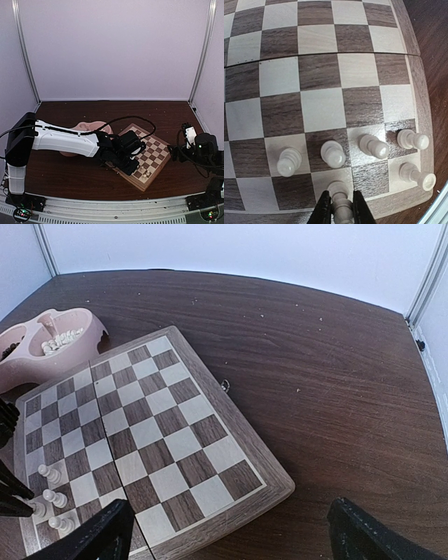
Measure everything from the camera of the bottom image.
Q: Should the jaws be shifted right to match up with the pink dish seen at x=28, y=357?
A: No.
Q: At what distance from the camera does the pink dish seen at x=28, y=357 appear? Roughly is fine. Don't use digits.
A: Two hundred eighty-seven millimetres.
